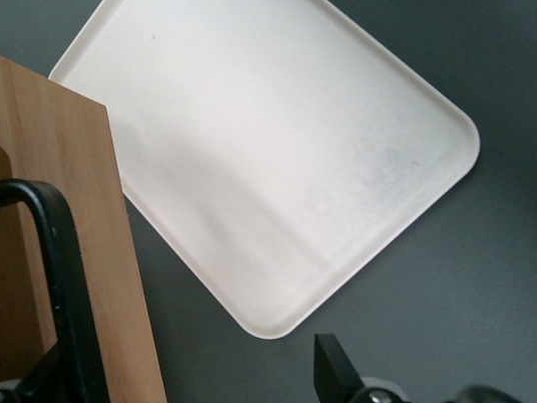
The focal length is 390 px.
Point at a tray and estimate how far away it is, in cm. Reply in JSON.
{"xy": [281, 147], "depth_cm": 36.8}
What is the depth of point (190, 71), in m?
0.40
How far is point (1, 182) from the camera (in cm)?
13.6
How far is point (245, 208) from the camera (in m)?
0.38
